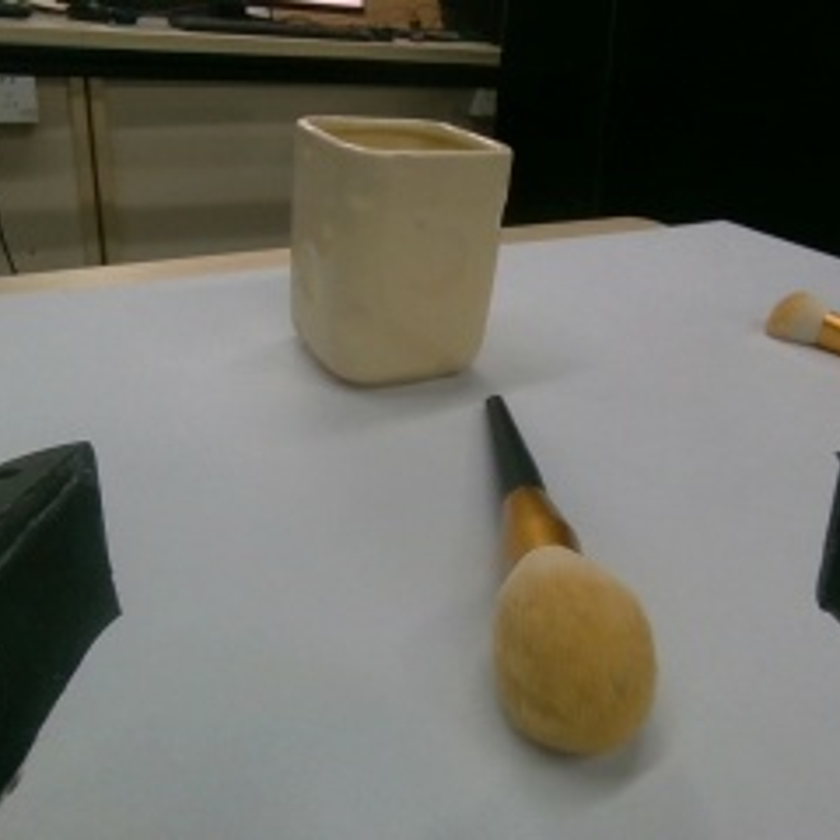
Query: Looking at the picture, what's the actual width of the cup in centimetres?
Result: My estimate is 9.3 cm.
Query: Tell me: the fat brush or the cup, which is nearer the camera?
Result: The fat brush is nearer.
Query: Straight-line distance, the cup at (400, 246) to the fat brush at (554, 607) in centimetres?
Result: Looks like 18.5 cm.
